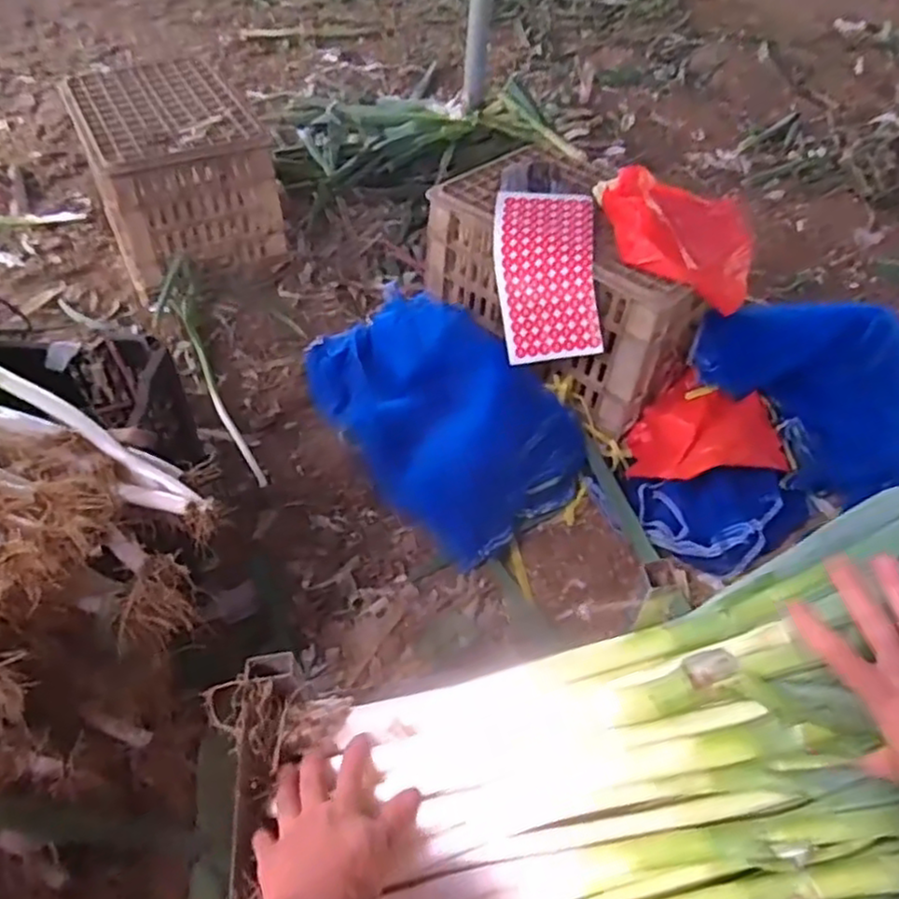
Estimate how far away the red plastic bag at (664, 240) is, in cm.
116.4
